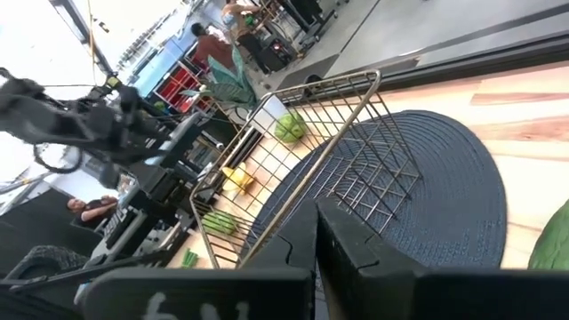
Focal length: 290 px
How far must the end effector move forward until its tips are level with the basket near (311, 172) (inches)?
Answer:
4.1 inches
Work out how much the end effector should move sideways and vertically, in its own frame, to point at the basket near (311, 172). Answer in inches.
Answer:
0.3 inches right and 1.1 inches down
